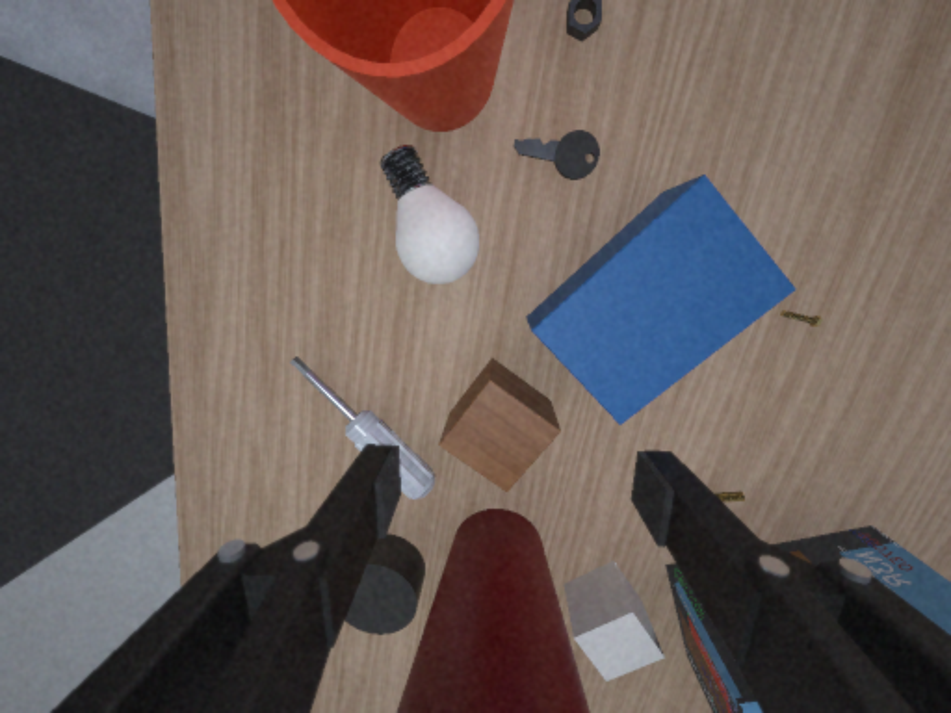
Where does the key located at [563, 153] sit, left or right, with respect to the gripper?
right
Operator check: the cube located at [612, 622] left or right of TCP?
right
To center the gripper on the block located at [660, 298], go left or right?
right
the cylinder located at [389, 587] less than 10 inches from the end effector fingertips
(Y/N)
Y
